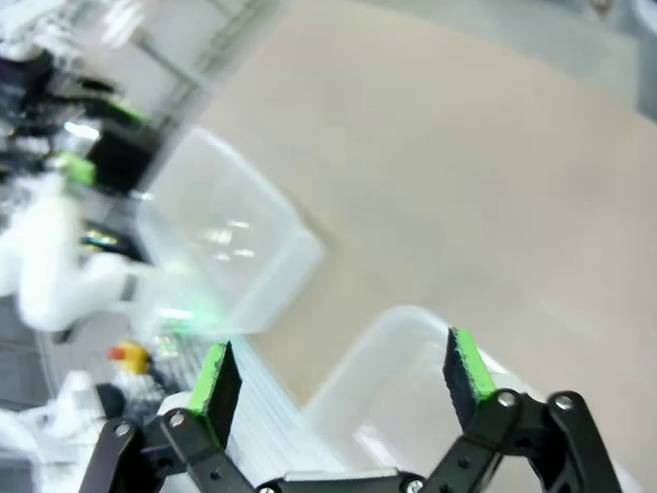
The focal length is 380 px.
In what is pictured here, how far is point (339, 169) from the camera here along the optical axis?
57.3 centimetres

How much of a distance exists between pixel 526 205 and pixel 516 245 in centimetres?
5.2

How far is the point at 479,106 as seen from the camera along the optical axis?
48.8cm

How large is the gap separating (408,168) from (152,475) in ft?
1.59

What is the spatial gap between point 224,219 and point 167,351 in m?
0.34

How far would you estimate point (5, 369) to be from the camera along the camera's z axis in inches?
95.68

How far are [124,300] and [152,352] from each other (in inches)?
8.81

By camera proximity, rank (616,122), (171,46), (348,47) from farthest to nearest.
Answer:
(171,46) > (348,47) > (616,122)

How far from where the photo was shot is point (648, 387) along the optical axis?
28.6cm

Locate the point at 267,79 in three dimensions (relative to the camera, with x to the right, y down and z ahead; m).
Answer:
(-0.126, -0.343, 0.735)

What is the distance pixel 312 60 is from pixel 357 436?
0.65m

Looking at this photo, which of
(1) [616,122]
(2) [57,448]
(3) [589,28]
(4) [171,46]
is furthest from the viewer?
(4) [171,46]

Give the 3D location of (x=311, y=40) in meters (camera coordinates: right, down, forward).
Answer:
(-0.035, -0.422, 0.711)

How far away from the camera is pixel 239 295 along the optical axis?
0.60 m

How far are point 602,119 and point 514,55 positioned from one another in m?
0.17

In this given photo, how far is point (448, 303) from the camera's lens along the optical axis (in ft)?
1.43

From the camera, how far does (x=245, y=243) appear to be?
621mm

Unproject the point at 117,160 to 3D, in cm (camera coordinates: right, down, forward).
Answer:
(-101.5, -42.0, 163.4)

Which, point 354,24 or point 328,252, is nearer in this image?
point 328,252

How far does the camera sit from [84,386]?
2.719 feet

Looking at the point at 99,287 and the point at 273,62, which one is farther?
the point at 273,62

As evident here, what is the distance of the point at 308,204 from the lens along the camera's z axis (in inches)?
22.90

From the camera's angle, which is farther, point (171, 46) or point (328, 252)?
point (171, 46)
